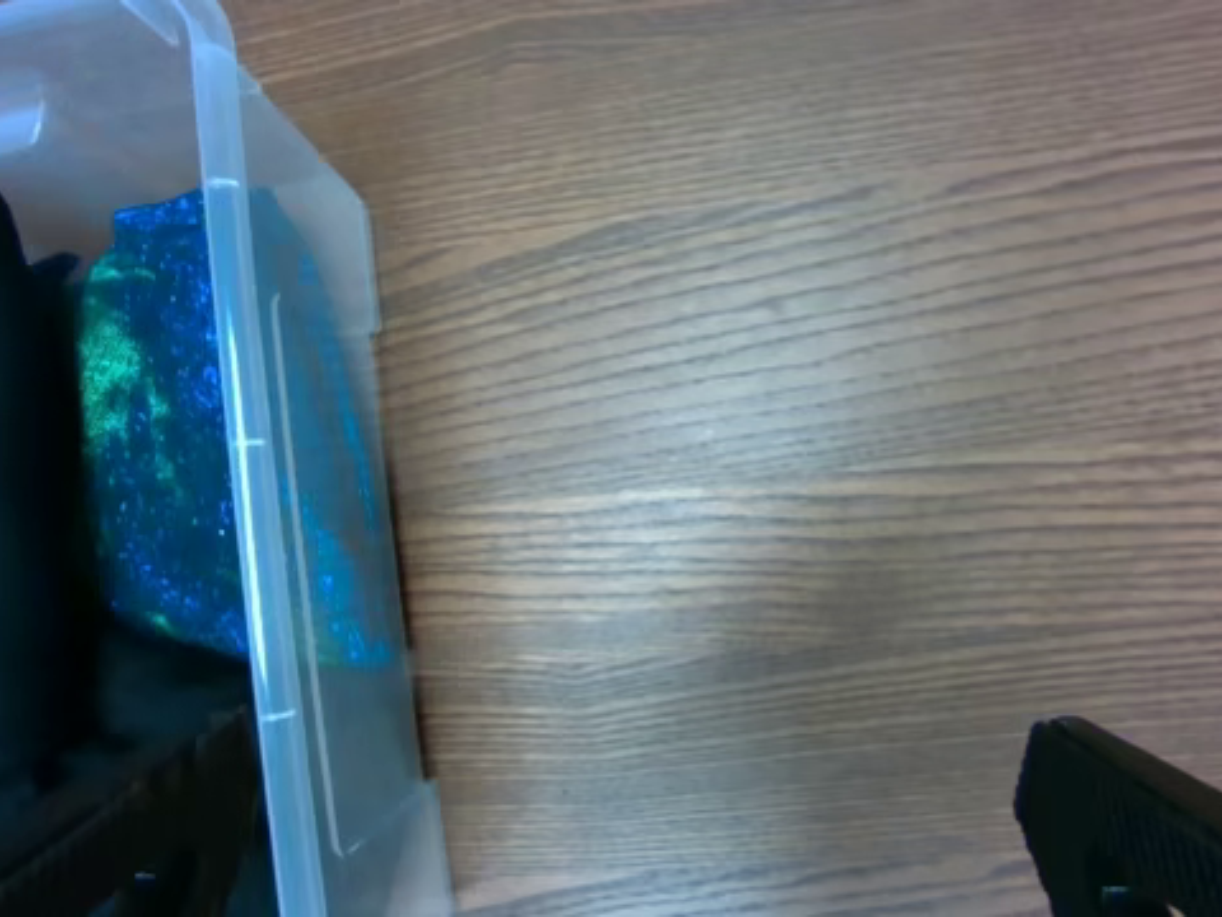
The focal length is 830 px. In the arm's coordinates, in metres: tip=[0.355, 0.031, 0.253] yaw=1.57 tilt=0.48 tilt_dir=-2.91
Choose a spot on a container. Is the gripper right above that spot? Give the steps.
Container: pixel (87, 103)
Where the gripper would land: (714, 560)
Gap right in the picture: about -0.225 m
Gap up in the picture: about 0.172 m
Picture right, in the arm's axes = (cos(yaw), sin(yaw)) = (cos(1.57), sin(1.57)) = (0.001, 1.000)
Picture up, in the arm's axes = (-sin(yaw), cos(yaw)) = (-1.000, 0.001)
Move = gap right * picture right + gap up * picture up = -0.225 * (0.001, 1.000) + 0.172 * (-1.000, 0.001) = (-0.172, -0.225) m
New position = tip + move = (0.355, 0.031) + (-0.172, -0.225) = (0.183, -0.194) m
Distance to move = sqrt((-0.172)^2 + (-0.225)^2) = 0.283 m
Lined up (within 0.02 m)? 0.283 >= 0.02, so no
